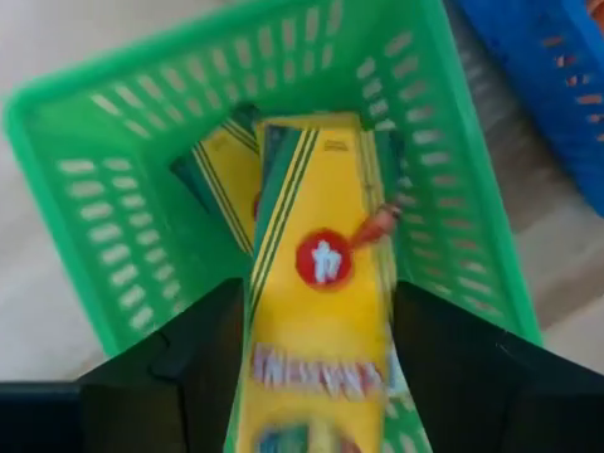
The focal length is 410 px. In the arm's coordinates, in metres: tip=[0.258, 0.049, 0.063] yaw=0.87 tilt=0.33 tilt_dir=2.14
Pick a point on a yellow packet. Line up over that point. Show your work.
Yellow packet: pixel (318, 189)
Going straight down, the gripper lands at: (314, 300)
Gap right in the picture ~ -0.002 m
Gap up in the picture ~ 0.029 m
Picture right, in the arm's axes = (cos(yaw), sin(yaw)) = (cos(0.87), sin(0.87)) = (0.645, 0.764)
Picture up, in the arm's axes = (-sin(yaw), cos(yaw)) = (-0.764, 0.645)
Move = gap right * picture right + gap up * picture up = -0.002 * (0.645, 0.764) + 0.029 * (-0.764, 0.645) = (-0.023, 0.017) m
New position = tip + move = (0.258, 0.049) + (-0.023, 0.017) = (0.235, 0.066) m
Distance to move = sqrt((-0.023)**2 + 0.017**2) = 0.029 m
Lined up already (within 0.02 m)? 0.029 >= 0.02, so no
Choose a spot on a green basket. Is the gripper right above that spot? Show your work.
Green basket: pixel (123, 164)
Going straight down, the gripper lands at: (314, 300)
Gap right in the picture ~ -0.061 m
Gap up in the picture ~ 0.041 m
Picture right, in the arm's axes = (cos(yaw), sin(yaw)) = (cos(0.87), sin(0.87)) = (0.645, 0.764)
Picture up, in the arm's axes = (-sin(yaw), cos(yaw)) = (-0.764, 0.645)
Move = gap right * picture right + gap up * picture up = -0.061 * (0.645, 0.764) + 0.041 * (-0.764, 0.645) = (-0.071, -0.020) m
New position = tip + move = (0.258, 0.049) + (-0.071, -0.020) = (0.187, 0.029) m
Distance to move = sqrt((-0.071)**2 + (-0.020)**2) = 0.074 m
Lined up (within 0.02 m)? 0.074 >= 0.02, so no
